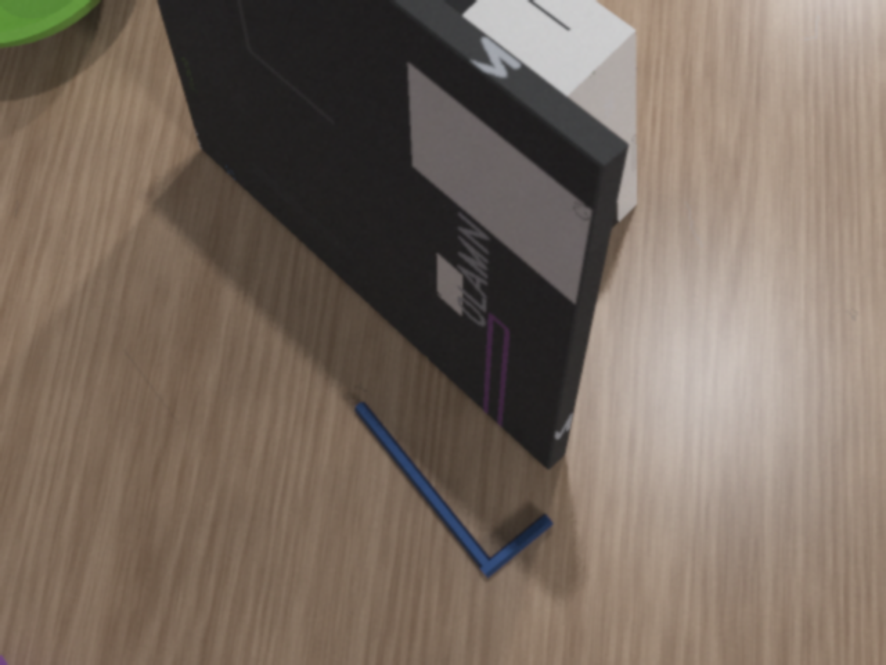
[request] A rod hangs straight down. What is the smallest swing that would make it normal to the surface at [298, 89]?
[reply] 79°
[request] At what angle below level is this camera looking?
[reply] 67°
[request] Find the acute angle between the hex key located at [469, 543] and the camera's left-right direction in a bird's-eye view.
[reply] 52°
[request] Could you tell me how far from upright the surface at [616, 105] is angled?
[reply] 0°
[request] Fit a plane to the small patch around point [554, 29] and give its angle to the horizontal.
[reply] 0°
